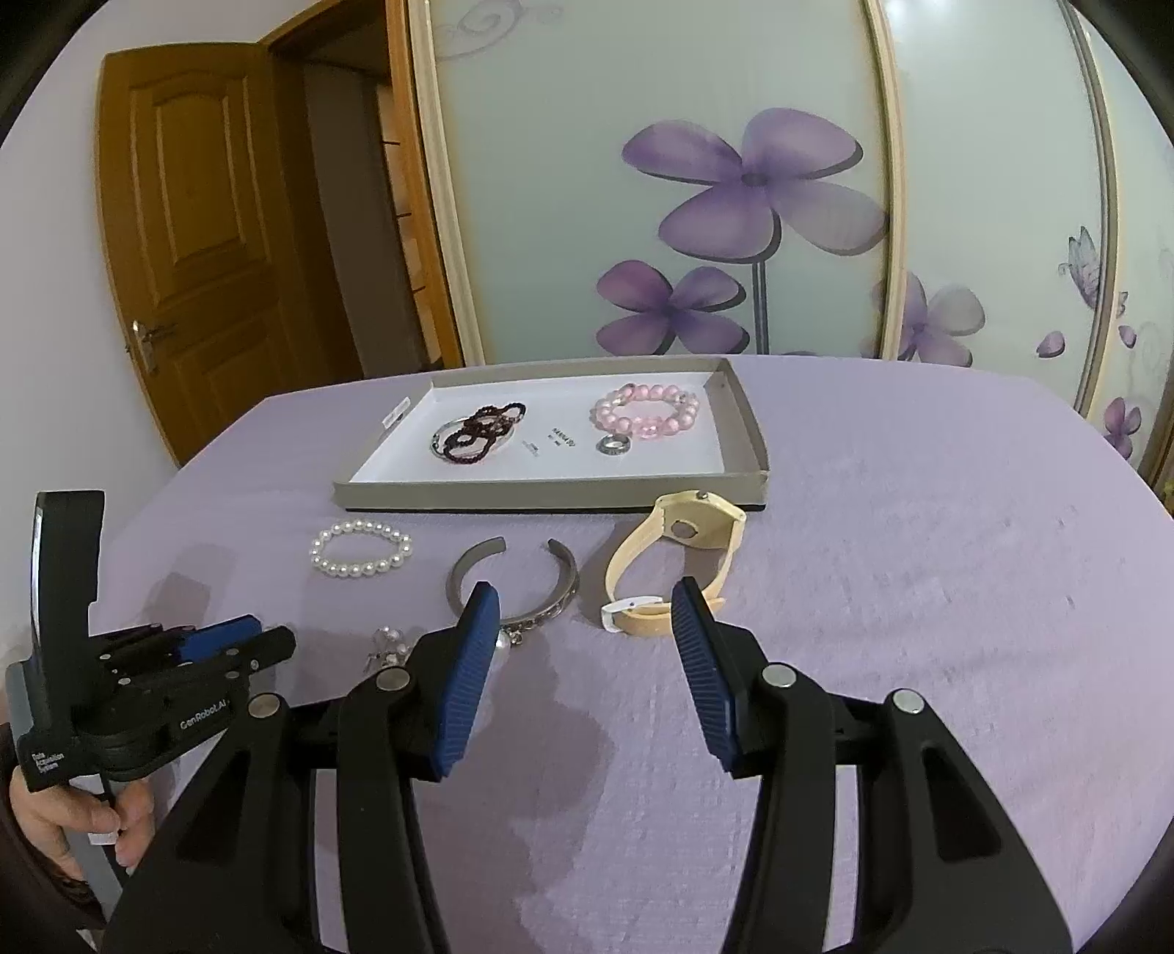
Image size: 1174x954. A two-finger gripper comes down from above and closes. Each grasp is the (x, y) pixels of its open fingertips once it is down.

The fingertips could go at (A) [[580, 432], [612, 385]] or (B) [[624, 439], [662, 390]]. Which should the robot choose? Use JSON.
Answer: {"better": "B", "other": "slips"}

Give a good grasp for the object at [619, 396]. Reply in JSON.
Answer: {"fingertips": [[593, 415], [702, 410]]}

